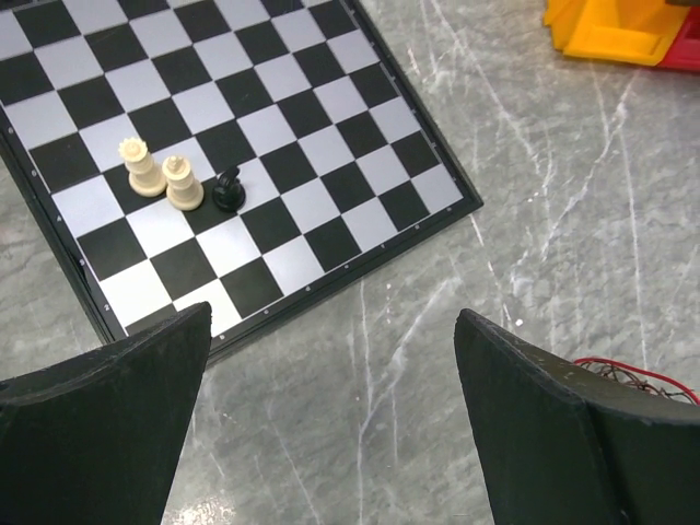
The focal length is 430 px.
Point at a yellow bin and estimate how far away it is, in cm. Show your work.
Location: (636, 32)
Endpoints: (552, 32), (677, 32)
Apparent size = 677 - 552 = 125 px
True size ≈ 12.7 cm
Depth = focal length * true size / apparent size = 430 * 12.7 / 125 = 43.7 cm
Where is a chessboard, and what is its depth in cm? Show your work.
Location: (290, 92)
Endpoints: (40, 226), (375, 30)
Apparent size = sqrt((375 - 40)^2 + (226 - 30)^2) = 388 px
True size ≈ 31.8 cm
Depth = focal length * true size / apparent size = 430 * 31.8 / 388 = 35.2 cm
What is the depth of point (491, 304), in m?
0.385
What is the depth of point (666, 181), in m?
0.469
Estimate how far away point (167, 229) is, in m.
0.310
